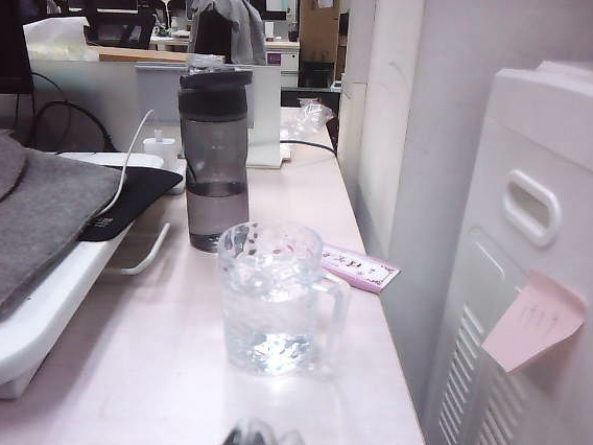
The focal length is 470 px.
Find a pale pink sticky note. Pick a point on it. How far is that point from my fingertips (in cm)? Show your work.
Where the fingertips would meet: pixel (242, 442), depth ≈ 9.5 cm
Pale pink sticky note: pixel (532, 323), depth ≈ 34.9 cm
Forward = object depth − fingertip depth = 34.9 − 9.5 = 25.4 cm
Right of the fingertips ≈ 18.8 cm
Down from the fingertips ≈ 1.4 cm
Distance = √(forward² + right² + down²) = √(25.4² + 18.8² + 1.4²) = 31.6 cm
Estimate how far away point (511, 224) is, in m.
0.406
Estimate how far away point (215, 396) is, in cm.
33.8
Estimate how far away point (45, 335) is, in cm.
31.1
